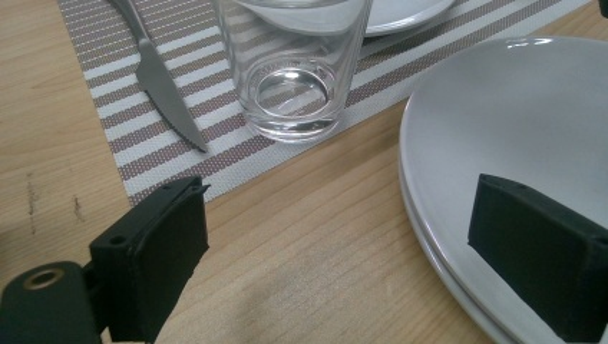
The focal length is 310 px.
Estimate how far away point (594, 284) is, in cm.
6.1
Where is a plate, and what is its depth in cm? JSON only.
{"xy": [505, 116], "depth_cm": 18.1}
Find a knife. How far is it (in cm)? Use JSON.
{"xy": [155, 79], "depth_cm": 20.9}
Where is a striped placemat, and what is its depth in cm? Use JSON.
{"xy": [155, 158], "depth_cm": 17.7}
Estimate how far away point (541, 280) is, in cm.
7.1
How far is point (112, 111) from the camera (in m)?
0.199
